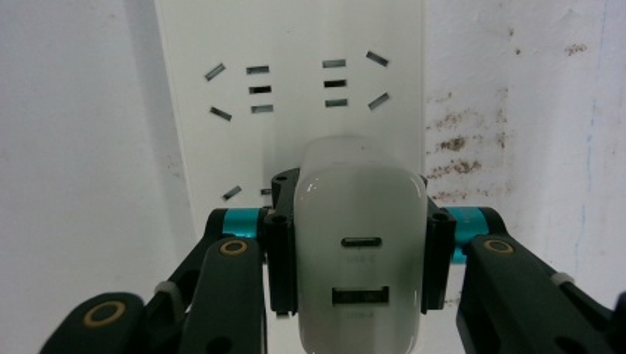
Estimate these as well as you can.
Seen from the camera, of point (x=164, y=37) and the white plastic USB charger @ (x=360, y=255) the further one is point (x=164, y=37).
